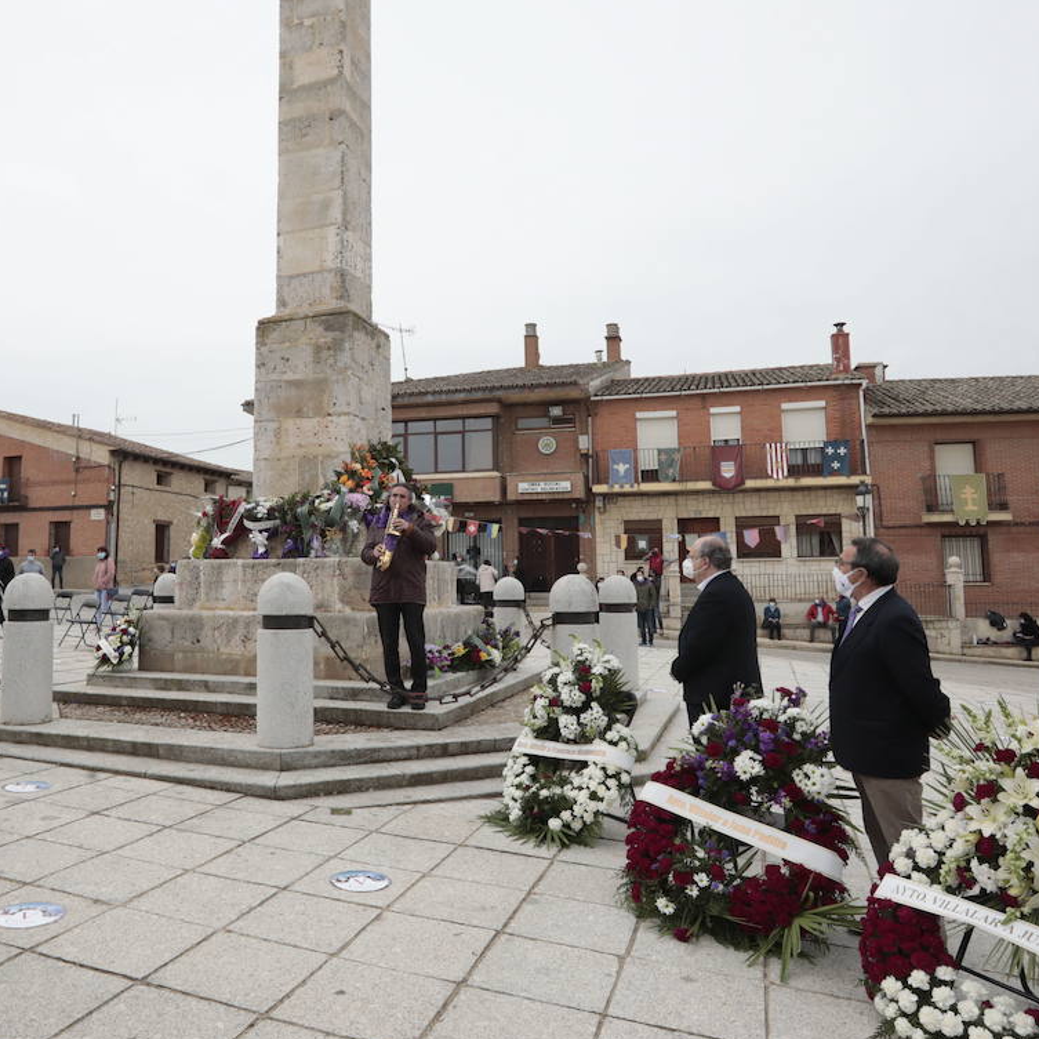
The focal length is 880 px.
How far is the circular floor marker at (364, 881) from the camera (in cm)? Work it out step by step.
Opposite edges: (329, 881), (391, 881)
Physical size parallel to the image plane ≈ 30.1 cm
Size in the image = 391 - 329 = 62 px
Depth = focal length * physical size / size in the image = 880 * 30.1 / 62 = 427.2 cm
